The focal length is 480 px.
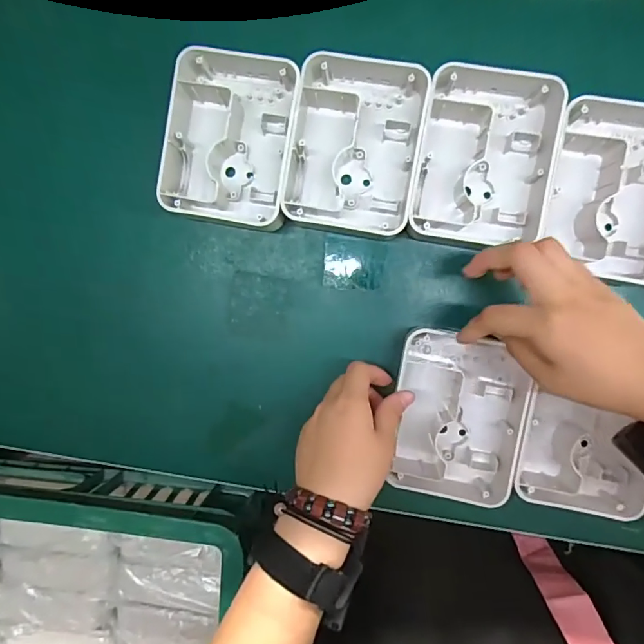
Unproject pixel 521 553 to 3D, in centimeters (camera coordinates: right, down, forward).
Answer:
(18.1, 21.0, 44.0)

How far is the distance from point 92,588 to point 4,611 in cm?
10.5

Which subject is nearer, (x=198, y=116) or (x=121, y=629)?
(x=198, y=116)

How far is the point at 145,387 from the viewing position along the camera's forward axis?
452 millimetres

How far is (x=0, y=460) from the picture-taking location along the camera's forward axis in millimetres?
476

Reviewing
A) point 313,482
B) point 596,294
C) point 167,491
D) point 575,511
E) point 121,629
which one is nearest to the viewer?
point 596,294

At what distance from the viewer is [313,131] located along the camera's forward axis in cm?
40.2

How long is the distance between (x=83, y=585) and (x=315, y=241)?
429 mm

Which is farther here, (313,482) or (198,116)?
(198,116)

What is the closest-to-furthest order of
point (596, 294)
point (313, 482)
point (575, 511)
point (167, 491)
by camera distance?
point (596, 294) < point (313, 482) < point (575, 511) < point (167, 491)

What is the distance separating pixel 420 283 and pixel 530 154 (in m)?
0.13

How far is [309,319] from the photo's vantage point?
1.381ft

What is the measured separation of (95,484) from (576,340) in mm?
416

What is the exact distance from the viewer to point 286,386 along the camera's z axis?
0.43 m

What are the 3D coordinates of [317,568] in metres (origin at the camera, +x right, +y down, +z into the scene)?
(-0.002, 0.146, 0.287)

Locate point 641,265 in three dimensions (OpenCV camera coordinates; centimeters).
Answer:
(25.3, -4.5, 38.3)

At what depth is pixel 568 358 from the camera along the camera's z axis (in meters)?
0.28

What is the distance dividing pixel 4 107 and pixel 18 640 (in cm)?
53.7

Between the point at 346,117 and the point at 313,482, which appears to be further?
the point at 346,117

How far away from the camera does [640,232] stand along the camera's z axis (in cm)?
38.5

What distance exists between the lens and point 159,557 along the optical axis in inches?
18.95

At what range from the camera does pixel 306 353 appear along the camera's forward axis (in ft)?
1.39

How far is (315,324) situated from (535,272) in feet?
0.62
